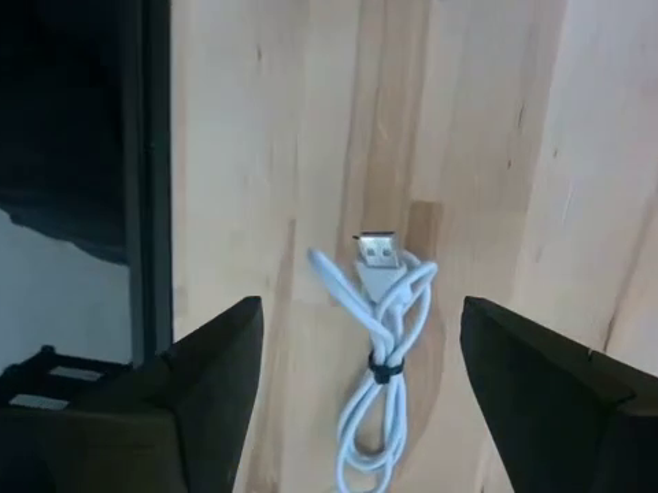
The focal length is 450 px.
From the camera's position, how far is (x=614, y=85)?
15.5cm

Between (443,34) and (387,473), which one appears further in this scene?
(387,473)

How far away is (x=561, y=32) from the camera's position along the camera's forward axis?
6.05 inches

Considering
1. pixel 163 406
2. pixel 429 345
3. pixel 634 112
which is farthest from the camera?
pixel 429 345

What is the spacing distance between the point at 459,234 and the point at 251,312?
108 millimetres

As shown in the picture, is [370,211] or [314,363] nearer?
[370,211]

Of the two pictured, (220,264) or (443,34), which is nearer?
(443,34)

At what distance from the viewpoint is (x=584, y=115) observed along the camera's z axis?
0.522 feet

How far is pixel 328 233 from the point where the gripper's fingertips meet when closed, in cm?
7.9

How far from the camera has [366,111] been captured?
170 millimetres

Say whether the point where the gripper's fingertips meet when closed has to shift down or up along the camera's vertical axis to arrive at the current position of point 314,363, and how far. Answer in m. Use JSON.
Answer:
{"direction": "down", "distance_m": 0.034}

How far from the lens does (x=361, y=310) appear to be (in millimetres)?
168

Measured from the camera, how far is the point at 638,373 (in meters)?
0.07

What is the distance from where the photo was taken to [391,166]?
0.570ft

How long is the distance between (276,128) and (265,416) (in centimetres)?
13.2

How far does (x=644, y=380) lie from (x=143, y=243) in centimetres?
18.5

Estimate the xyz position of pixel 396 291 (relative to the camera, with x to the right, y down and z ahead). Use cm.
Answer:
(2.5, 1.7, 16.8)

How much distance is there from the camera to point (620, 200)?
0.539 feet

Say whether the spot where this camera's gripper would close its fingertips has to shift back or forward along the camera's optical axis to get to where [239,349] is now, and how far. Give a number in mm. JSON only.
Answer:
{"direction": "back", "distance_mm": 25}

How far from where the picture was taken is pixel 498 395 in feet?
0.31

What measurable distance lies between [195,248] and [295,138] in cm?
6.5

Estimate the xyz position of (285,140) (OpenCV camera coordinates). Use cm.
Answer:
(-1.7, -4.2, 17.7)

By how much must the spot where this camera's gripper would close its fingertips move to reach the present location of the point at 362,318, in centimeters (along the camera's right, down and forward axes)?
(0.2, 0.9, 5.9)

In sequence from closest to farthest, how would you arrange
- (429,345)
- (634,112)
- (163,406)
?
(163,406) → (634,112) → (429,345)

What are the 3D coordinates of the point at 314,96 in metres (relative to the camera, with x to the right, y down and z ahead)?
(-0.006, -0.058, 0.171)

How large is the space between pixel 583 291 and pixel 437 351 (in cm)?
6.2

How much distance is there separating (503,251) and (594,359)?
10.4 centimetres
